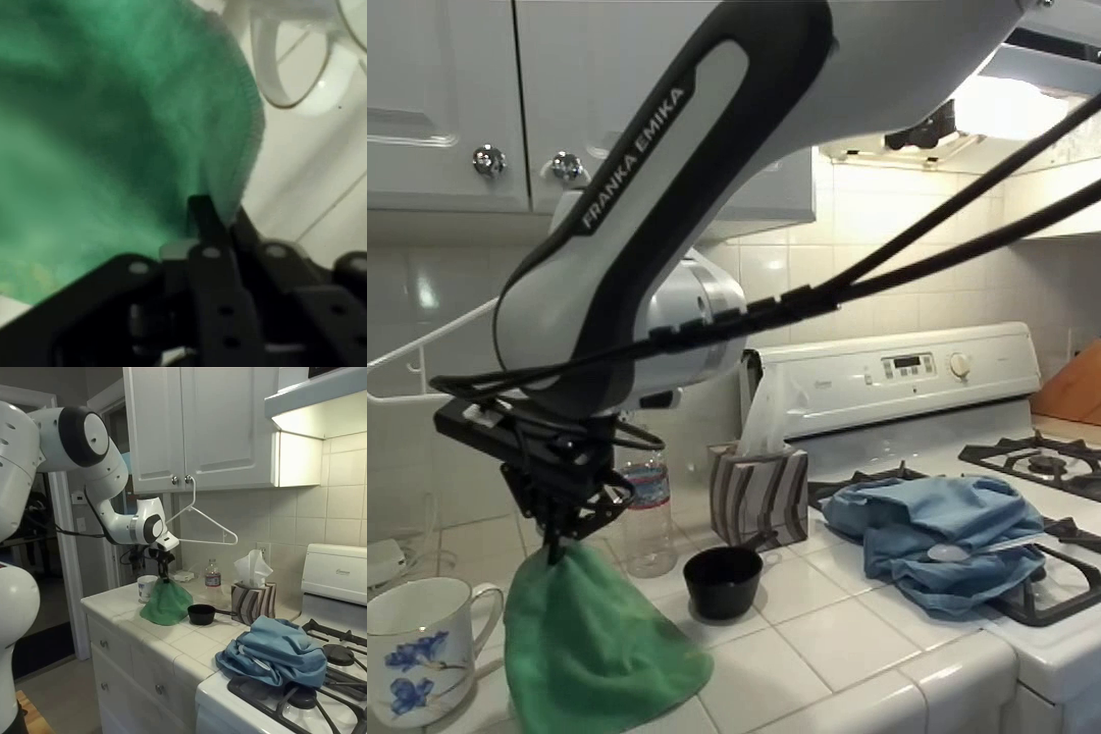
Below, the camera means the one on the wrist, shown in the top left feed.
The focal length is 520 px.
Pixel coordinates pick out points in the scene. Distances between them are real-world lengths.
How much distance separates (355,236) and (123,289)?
0.317 metres

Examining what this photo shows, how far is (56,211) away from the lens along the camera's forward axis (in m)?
0.229

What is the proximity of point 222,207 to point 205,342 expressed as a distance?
70mm

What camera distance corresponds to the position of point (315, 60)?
30.7 cm

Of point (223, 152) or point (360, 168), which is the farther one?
point (360, 168)

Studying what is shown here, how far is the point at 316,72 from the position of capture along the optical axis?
310 mm

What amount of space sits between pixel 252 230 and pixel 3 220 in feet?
0.454

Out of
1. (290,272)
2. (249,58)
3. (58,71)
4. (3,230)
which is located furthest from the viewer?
(249,58)

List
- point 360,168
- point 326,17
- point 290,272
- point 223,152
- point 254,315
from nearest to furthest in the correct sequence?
point 254,315 → point 290,272 → point 223,152 → point 326,17 → point 360,168

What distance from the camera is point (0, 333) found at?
0.096 metres

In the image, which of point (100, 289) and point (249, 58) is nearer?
point (100, 289)

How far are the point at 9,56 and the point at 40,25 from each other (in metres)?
0.018

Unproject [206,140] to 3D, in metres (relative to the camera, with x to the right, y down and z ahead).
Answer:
(0.007, -0.014, 0.168)

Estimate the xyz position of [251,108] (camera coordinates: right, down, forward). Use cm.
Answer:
(2.0, -2.3, 16.0)

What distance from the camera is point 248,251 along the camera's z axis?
135 millimetres

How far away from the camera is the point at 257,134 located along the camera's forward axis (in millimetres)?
160

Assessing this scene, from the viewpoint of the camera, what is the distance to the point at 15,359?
0.294ft

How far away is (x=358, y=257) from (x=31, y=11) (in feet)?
0.494

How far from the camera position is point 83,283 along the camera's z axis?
11.3 centimetres

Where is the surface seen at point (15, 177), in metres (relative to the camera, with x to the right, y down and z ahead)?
(-0.074, -0.002, 0.224)

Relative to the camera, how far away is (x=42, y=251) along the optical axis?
9.78 inches

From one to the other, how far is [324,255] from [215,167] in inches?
9.95

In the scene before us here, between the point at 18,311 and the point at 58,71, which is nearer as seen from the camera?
the point at 58,71
